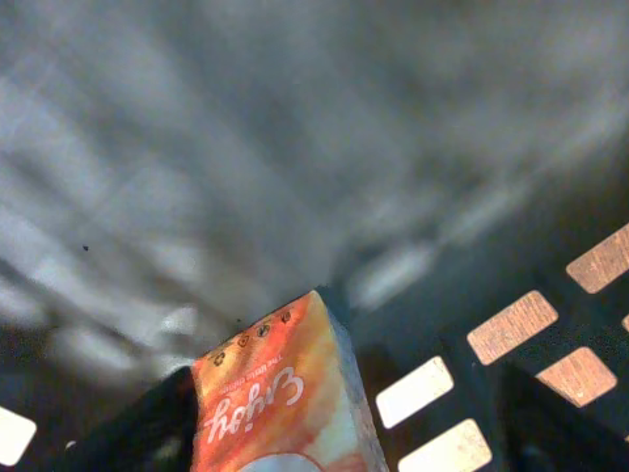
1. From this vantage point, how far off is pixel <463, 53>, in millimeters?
The depth is 109 millimeters.
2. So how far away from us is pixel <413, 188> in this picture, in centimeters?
13.0 centimeters or so.
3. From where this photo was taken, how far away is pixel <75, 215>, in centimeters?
Somewhere near 12.6 centimeters.
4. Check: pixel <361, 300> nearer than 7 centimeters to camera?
No
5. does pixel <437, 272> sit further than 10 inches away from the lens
No
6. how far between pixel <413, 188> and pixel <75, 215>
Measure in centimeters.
Close to 9.8 centimeters.
